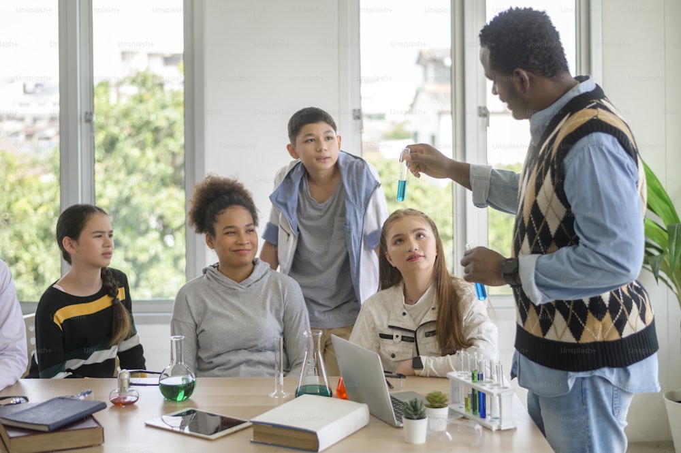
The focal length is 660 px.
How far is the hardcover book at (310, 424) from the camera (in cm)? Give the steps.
Edge pixels: (256, 416), (357, 430)
True size ≈ 23.9 cm
Size in pixels = √((357 − 256)² + (430 − 416)²) = 102 px
Distance from the camera = focal length × true size / size in pixels = 660 × 23.9 / 102 = 154.6 cm
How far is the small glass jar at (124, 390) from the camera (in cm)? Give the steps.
Edge pixels: (124, 369), (124, 406)
True size ≈ 10.3 cm
Size in pixels = 406 − 369 = 37 px
Distance from the camera = focal length × true size / size in pixels = 660 × 10.3 / 37 = 183.7 cm
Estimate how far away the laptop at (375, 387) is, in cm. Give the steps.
Edge pixels: (331, 335), (413, 399)
True size ≈ 26.2 cm
Size in pixels = √((413 − 331)² + (399 − 335)²) = 104 px
Distance from the camera = focal length × true size / size in pixels = 660 × 26.2 / 104 = 166.3 cm
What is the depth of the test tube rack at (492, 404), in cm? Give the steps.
Edge pixels: (449, 397), (516, 416)
True size ≈ 16.8 cm
Size in pixels = √((516 − 449)² + (416 − 397)²) = 70 px
Distance from the camera = focal length × true size / size in pixels = 660 × 16.8 / 70 = 158.4 cm
